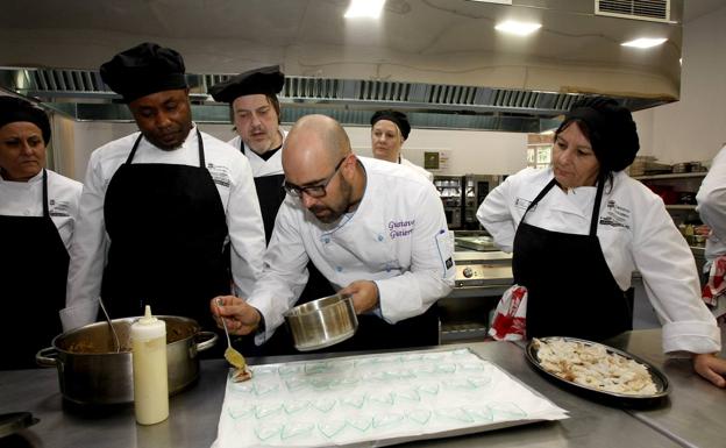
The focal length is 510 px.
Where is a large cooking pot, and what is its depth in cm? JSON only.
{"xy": [112, 367], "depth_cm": 113.6}
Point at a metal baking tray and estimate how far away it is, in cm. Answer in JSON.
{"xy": [599, 392], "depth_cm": 120.6}
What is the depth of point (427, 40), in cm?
242.2
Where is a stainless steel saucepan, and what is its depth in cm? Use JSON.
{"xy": [322, 322], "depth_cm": 127.9}
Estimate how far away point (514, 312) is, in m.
1.870
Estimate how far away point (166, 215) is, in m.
1.749
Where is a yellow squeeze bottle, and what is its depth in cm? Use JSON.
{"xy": [150, 369], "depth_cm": 109.0}
